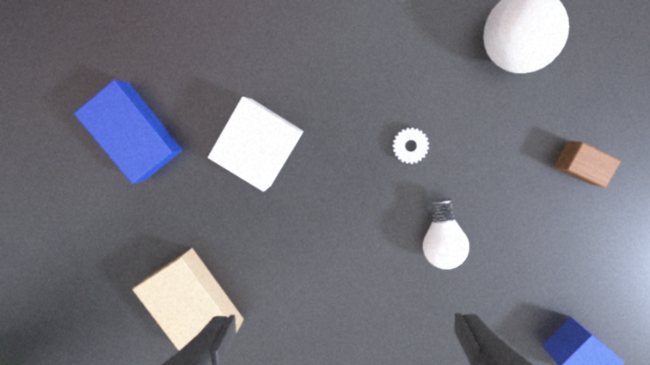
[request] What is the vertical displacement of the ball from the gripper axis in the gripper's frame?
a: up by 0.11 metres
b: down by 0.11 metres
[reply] a
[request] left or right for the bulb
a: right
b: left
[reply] a
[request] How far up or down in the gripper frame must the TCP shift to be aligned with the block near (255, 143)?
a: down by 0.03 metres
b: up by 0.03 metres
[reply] b
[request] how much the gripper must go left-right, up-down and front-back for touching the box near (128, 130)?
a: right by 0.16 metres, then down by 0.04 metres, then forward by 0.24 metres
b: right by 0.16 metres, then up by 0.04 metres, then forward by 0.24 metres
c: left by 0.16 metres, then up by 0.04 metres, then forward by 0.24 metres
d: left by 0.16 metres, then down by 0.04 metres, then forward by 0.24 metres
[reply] c
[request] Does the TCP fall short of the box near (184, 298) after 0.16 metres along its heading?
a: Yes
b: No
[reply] a
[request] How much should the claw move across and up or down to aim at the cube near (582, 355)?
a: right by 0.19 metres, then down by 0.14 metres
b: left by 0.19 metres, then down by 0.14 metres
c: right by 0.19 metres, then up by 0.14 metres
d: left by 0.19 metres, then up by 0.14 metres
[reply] a
